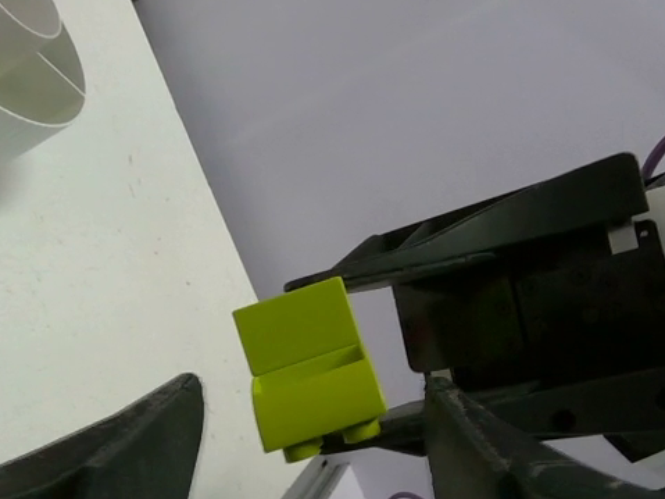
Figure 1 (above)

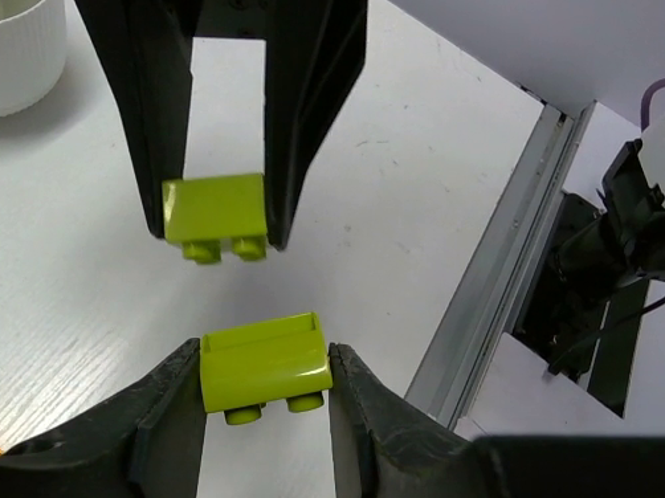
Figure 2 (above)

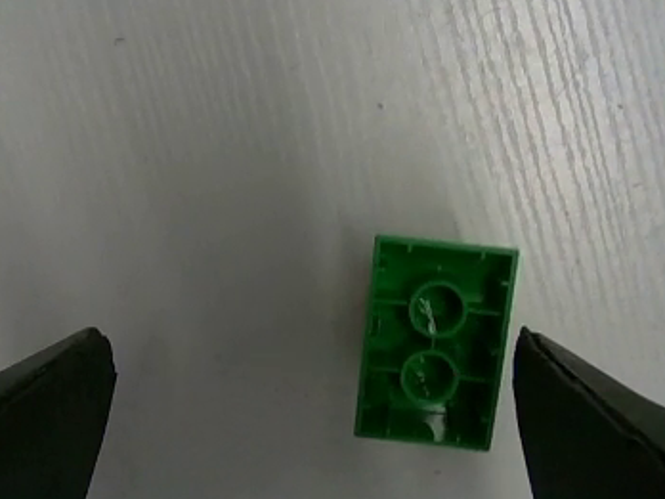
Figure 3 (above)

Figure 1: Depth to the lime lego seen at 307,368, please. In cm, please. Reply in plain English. The image puts the lime lego seen at 307,368 at a depth of 15 cm.
